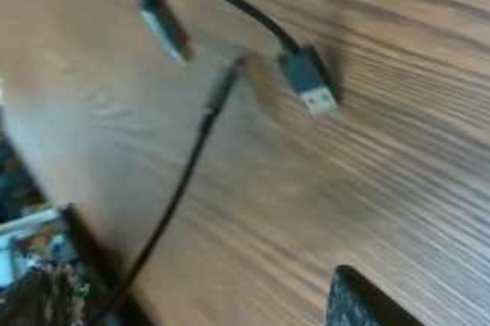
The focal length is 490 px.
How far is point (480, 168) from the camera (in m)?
0.15
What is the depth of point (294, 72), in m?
0.20
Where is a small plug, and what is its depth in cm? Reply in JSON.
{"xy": [301, 66], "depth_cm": 20.1}
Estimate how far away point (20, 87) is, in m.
0.73
